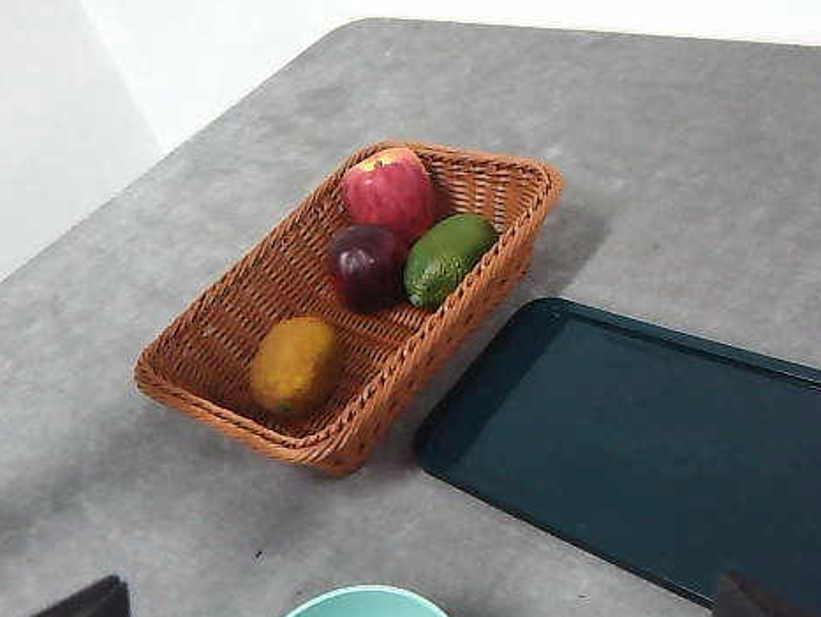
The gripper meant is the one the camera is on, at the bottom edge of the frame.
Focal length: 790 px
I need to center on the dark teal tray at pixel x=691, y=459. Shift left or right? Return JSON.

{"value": "right"}

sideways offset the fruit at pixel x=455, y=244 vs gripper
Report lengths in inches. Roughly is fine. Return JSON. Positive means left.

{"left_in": -1}

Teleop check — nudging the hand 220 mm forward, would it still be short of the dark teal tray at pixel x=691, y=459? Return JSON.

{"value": true}

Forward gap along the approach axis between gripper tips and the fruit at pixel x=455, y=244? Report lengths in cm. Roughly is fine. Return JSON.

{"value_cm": 44}

